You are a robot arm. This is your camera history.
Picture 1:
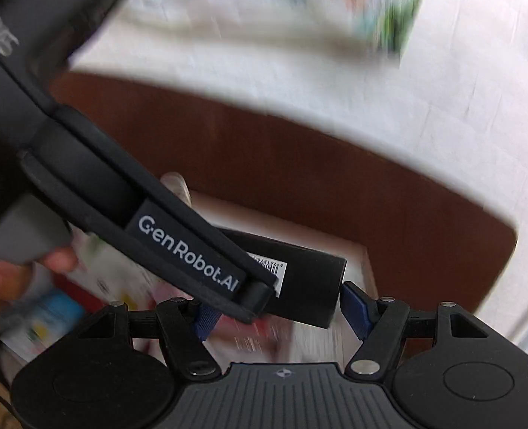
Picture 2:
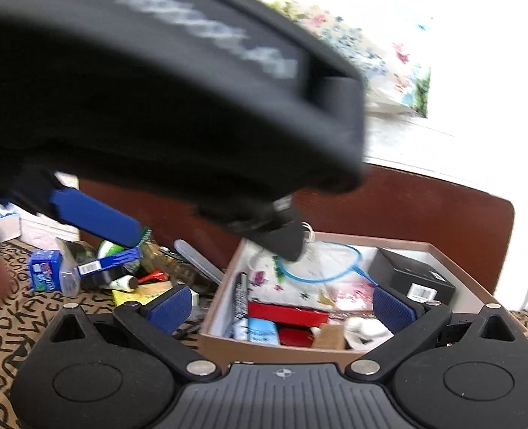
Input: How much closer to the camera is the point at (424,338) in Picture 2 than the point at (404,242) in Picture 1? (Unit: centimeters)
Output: 21.7 centimetres.
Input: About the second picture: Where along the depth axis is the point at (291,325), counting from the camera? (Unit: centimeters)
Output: Roughly 32.4 centimetres.
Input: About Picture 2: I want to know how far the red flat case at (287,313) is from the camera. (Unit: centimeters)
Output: Roughly 32.1 centimetres.
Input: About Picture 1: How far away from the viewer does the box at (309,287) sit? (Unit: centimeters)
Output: Roughly 12.2 centimetres.
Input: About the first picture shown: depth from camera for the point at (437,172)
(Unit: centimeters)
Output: Roughly 28.6 centimetres.
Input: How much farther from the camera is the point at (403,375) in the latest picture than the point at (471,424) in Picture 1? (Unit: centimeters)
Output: 2.1 centimetres.
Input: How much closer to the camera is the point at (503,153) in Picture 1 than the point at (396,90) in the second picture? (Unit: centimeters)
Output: 14.2 centimetres.
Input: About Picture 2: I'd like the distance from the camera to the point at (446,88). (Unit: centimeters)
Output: Roughly 42.4 centimetres.
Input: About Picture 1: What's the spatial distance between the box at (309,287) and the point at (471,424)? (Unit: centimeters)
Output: Roughly 9.5 centimetres.
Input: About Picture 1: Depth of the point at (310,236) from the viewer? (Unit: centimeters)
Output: Roughly 28.1 centimetres.
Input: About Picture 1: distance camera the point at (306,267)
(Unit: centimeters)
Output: Roughly 12.4 centimetres.
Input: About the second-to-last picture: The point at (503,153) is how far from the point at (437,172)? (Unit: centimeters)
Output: Roughly 11.5 centimetres.
